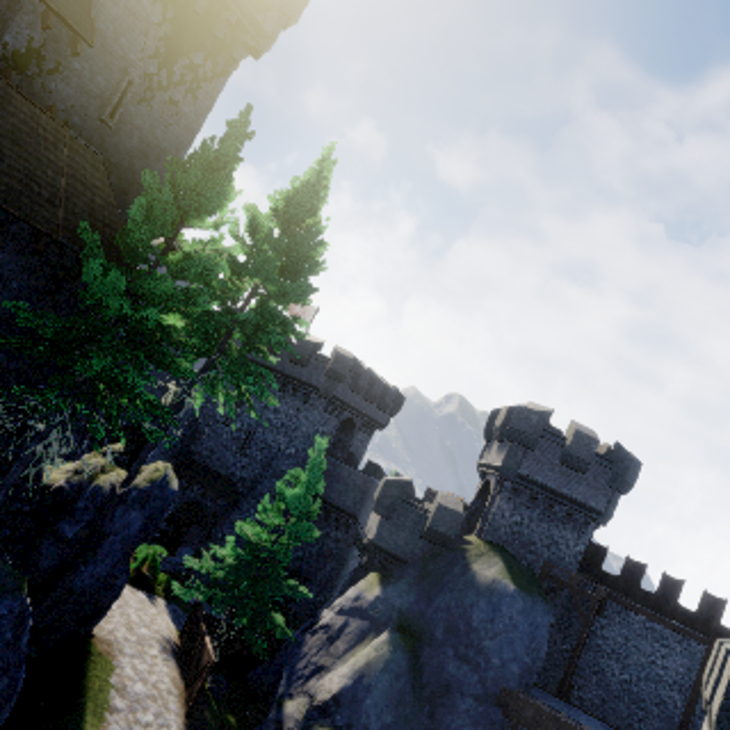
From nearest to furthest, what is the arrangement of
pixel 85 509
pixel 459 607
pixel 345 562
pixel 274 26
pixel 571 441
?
pixel 85 509 → pixel 274 26 → pixel 459 607 → pixel 571 441 → pixel 345 562

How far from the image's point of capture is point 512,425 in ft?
115

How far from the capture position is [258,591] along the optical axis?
114 feet

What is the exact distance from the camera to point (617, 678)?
34.0m

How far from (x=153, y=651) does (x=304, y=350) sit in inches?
939

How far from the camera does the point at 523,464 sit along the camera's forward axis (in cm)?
3472

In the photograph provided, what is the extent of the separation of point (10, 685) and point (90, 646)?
884cm

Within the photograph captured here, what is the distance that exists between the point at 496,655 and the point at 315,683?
7.50 meters

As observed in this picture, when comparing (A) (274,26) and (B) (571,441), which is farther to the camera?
(B) (571,441)

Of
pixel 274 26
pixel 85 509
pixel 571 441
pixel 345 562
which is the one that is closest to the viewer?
pixel 85 509

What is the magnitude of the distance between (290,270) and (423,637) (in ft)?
53.5

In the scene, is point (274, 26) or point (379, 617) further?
point (379, 617)

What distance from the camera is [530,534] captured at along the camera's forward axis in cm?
3491

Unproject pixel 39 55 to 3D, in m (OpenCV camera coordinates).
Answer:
(-9.52, -9.28, 22.72)

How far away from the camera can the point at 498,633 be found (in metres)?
30.6

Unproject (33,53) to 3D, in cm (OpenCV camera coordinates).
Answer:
(-955, -918, 2233)

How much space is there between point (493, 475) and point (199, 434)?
2365 cm

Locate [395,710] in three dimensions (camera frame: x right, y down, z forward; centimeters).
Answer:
(138, 1333, 2872)

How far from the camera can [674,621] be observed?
34528 mm

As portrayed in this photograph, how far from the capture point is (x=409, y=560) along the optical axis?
114 ft

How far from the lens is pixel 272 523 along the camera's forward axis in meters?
34.3

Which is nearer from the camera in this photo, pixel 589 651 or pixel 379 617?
pixel 379 617

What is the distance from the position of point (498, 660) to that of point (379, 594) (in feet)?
19.4
